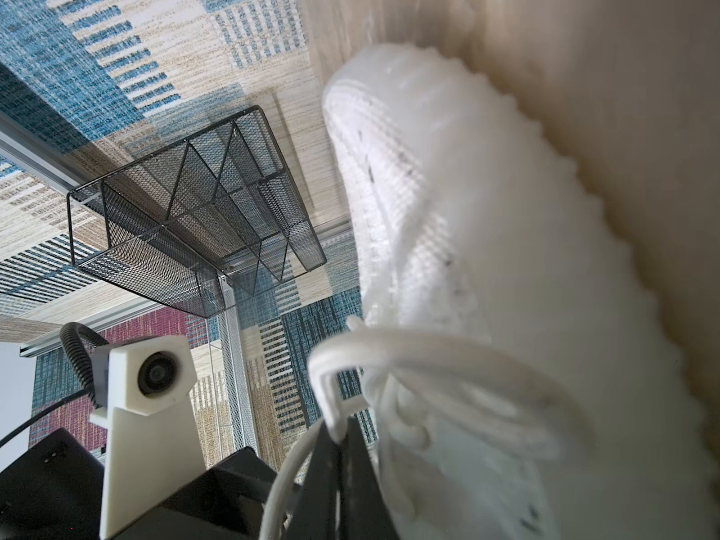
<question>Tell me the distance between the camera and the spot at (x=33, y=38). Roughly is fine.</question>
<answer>about 30 cm</answer>
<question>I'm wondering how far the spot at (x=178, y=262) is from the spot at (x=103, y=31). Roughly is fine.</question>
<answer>about 34 cm</answer>
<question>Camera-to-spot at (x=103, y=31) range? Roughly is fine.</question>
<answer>about 32 cm</answer>
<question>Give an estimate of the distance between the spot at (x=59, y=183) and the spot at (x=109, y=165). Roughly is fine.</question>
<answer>about 8 cm</answer>
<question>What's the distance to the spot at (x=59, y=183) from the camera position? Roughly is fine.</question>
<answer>about 39 cm</answer>
